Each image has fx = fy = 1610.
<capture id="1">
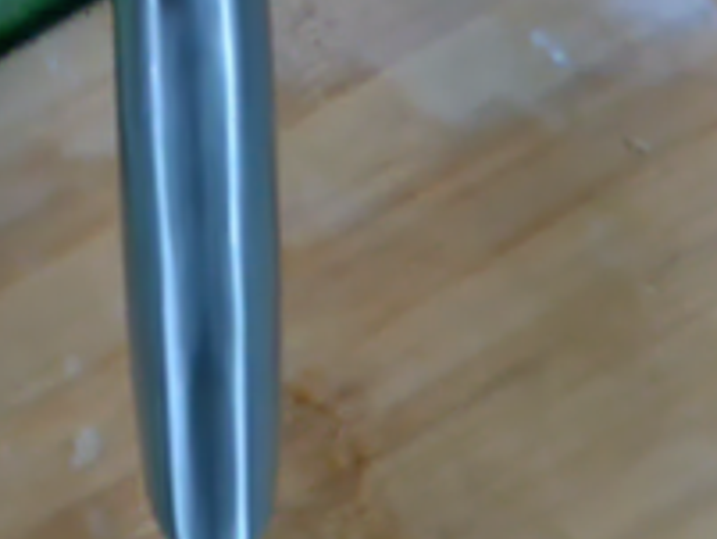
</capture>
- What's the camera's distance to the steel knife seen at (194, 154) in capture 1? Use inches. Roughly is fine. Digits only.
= 6
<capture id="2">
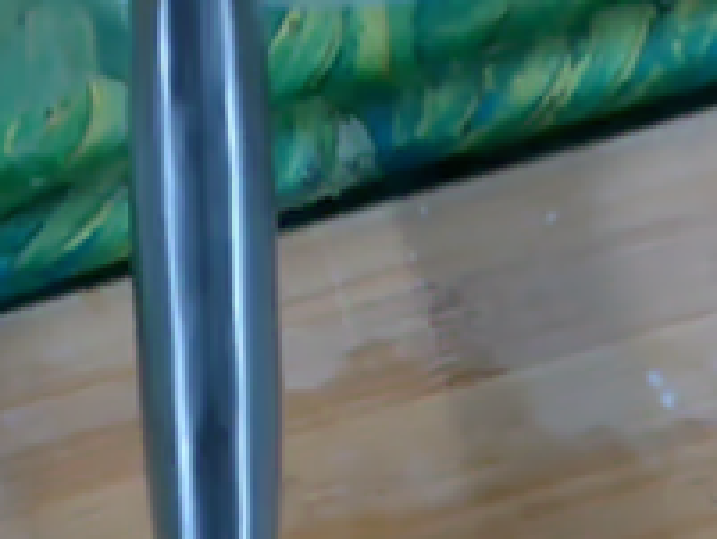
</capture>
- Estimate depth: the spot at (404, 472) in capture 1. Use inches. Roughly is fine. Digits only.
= 11
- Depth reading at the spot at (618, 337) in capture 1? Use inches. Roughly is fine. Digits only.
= 12
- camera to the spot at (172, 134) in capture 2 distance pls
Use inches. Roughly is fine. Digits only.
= 7
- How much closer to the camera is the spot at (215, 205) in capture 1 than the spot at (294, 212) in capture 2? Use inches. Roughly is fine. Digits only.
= 6
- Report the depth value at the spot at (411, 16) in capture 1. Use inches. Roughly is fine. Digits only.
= 12
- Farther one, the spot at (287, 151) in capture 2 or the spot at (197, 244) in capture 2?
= spot at (287, 151) in capture 2
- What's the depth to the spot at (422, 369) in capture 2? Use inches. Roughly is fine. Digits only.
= 12
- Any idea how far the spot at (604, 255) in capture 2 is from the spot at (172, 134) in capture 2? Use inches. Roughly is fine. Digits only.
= 6
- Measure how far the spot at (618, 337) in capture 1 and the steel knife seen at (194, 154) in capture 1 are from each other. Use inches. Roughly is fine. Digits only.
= 6
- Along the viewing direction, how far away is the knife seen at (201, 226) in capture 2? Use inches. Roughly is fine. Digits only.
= 7
